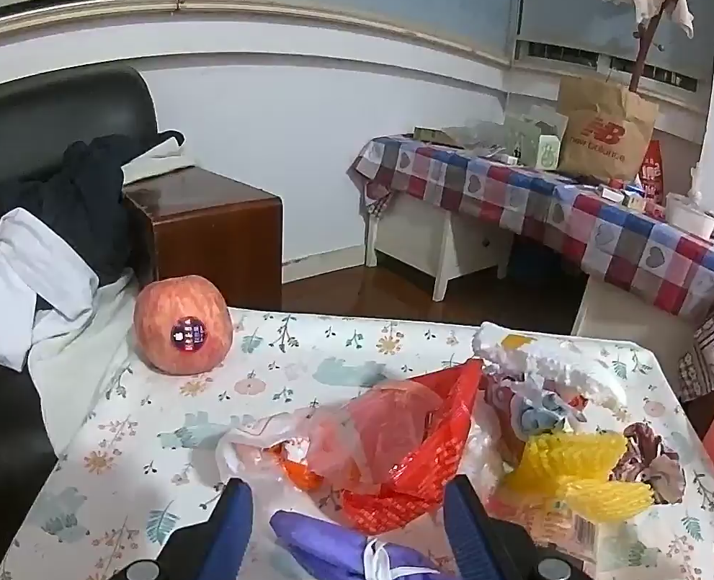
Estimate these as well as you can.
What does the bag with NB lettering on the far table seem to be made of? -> Brown paper
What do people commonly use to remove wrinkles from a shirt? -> A clothes iron
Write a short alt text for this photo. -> A table with a patterned cloth holds a piece of fruit and a pile of colorful bags and packaging in a lived-in room.
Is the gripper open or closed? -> Open
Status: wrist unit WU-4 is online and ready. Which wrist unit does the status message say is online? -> The wrist unit that is online is WU-4.
What's the camera's distance to the spot at pixel 682,564? -> 188 mm
